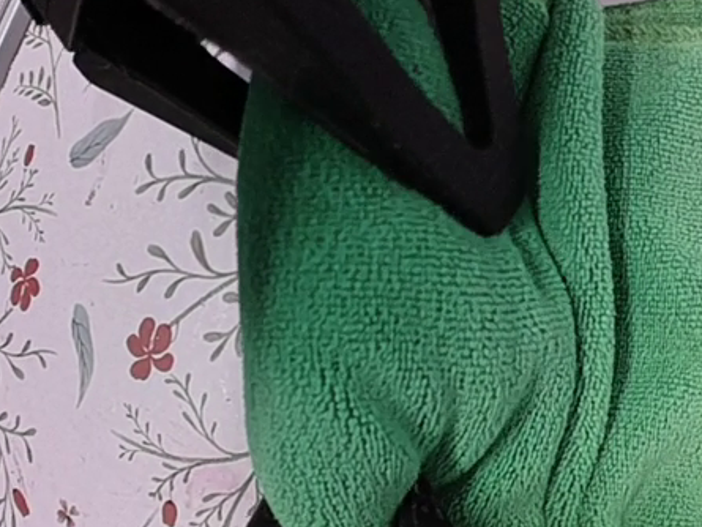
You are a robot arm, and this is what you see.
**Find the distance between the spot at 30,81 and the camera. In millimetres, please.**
Somewhere near 182 millimetres.

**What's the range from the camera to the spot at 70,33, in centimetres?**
8.4 centimetres from the camera.

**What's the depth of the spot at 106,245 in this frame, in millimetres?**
I'd estimate 156 millimetres.

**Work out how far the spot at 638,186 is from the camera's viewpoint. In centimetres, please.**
The spot at 638,186 sits about 10.1 centimetres away.

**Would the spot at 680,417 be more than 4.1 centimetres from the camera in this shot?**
yes

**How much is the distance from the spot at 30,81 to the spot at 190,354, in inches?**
~5.3 inches

